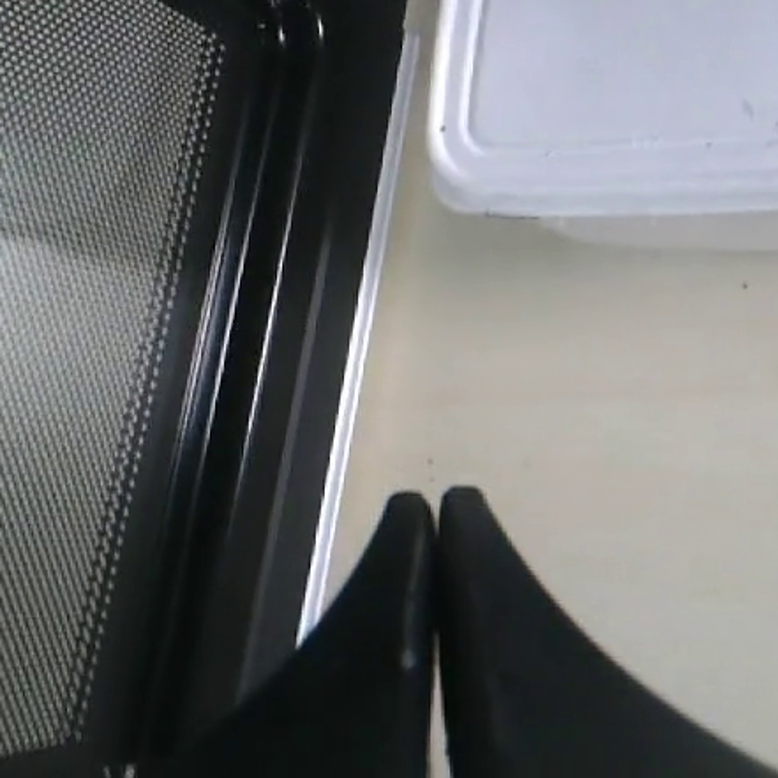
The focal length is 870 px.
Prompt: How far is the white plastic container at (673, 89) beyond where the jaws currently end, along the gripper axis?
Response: approximately 10.8 cm

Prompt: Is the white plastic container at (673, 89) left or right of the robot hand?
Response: right

